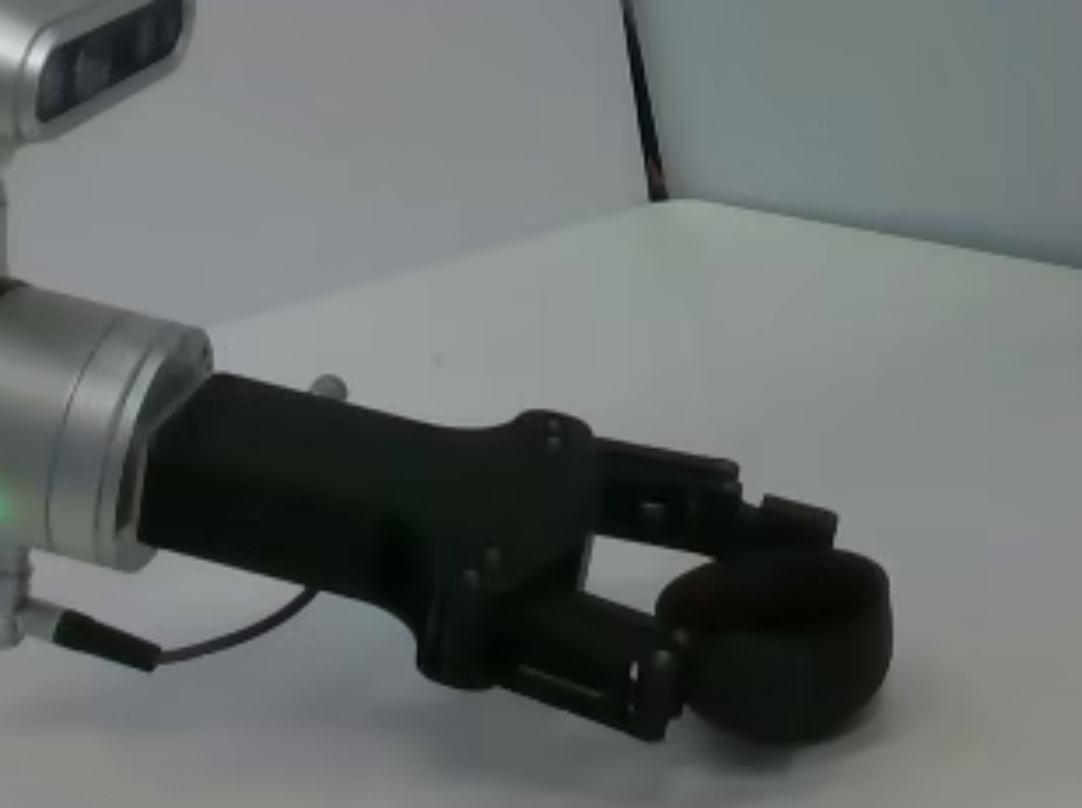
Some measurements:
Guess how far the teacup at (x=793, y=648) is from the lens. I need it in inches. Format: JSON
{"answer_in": 17.5}

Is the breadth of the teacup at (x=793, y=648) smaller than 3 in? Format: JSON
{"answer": true}

